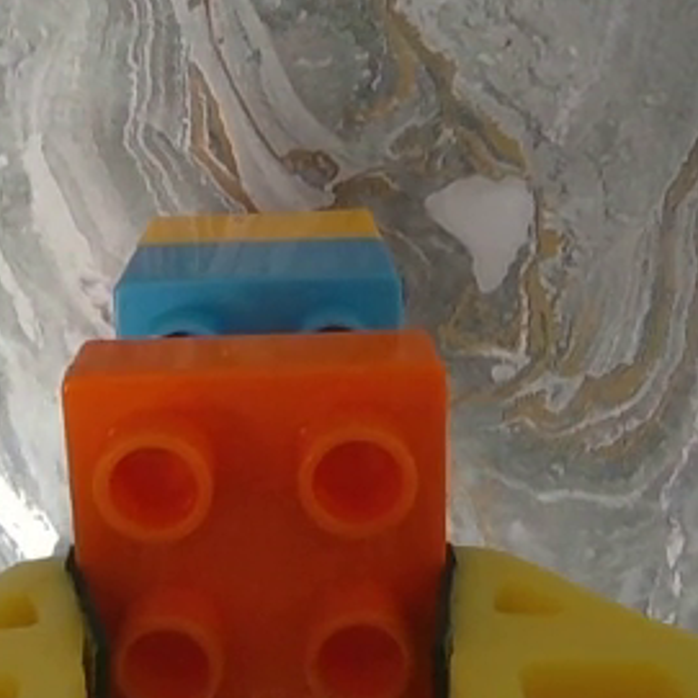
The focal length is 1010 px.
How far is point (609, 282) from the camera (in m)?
0.188
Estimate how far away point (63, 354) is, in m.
0.192
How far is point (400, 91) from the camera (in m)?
0.181
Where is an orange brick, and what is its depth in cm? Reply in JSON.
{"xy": [258, 475], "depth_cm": 8.2}
